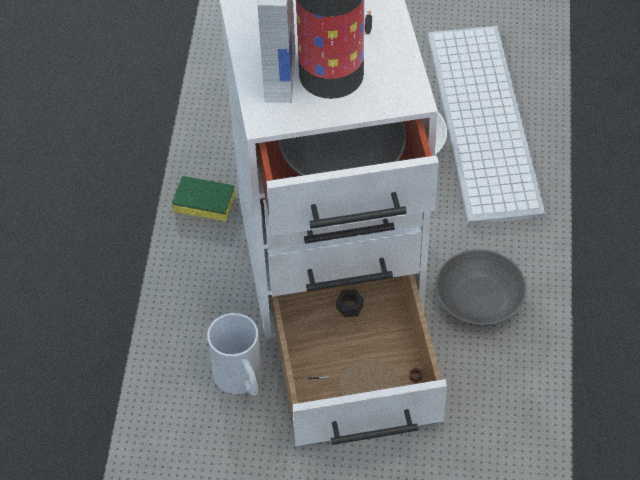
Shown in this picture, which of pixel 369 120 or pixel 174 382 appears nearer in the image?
pixel 369 120

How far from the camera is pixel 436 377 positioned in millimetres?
2185

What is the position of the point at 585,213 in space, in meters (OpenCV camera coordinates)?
(0.622, -0.062, 3.477)

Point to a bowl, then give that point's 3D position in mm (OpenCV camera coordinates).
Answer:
(481,286), at (260, 75, 2391)

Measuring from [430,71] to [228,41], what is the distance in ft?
2.293

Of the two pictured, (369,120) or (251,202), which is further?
(251,202)

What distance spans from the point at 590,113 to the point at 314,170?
1.747 metres

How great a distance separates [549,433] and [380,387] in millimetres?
264

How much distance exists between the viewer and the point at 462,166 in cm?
252.0

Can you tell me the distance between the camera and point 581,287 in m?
3.355

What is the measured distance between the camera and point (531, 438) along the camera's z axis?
223.2 centimetres

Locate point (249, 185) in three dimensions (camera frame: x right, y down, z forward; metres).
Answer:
(-0.099, -0.076, 2.081)

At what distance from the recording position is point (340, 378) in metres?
2.280

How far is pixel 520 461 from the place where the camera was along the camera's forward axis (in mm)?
2210

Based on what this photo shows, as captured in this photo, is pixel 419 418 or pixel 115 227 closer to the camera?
pixel 419 418

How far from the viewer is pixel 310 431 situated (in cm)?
219.0

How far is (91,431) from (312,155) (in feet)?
4.255

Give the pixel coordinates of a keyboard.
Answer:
(484, 126)

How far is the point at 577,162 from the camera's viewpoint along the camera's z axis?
3568mm
